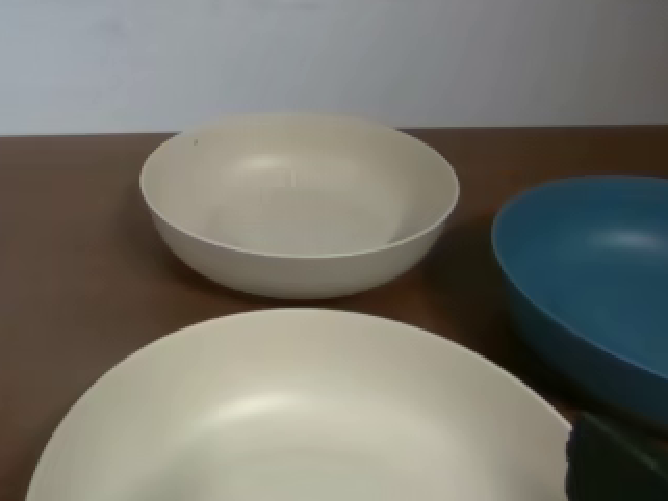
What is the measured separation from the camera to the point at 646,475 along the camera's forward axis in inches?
3.32

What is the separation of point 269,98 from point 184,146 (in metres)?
0.147

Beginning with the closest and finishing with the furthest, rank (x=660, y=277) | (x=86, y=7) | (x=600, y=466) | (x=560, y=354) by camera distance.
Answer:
(x=600, y=466), (x=560, y=354), (x=660, y=277), (x=86, y=7)

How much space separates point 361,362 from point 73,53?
1.298 ft

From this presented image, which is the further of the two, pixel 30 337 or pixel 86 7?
pixel 86 7

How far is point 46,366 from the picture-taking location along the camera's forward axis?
0.339m

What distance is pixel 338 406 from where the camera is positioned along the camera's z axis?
12.54 inches

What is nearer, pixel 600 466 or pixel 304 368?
pixel 600 466

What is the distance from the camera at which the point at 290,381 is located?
0.317 meters

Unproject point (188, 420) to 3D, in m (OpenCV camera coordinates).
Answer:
(-0.065, 0.075, 0.295)

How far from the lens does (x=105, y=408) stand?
26.8cm

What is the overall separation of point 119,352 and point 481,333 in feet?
0.653

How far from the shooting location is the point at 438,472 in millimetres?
300

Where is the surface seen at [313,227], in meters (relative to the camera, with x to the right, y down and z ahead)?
(-0.016, -0.016, 0.472)

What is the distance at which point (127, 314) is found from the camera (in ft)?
1.250

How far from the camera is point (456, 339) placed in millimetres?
390

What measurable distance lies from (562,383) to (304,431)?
0.138 metres

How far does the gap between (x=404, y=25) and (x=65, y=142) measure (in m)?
0.314

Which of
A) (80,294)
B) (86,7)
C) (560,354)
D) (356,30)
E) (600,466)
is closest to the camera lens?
(600,466)

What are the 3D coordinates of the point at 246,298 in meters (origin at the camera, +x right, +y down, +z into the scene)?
(-0.053, 0.028, 0.403)

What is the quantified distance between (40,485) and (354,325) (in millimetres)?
150

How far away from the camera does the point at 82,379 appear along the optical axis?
335mm

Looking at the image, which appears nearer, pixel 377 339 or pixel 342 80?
pixel 377 339
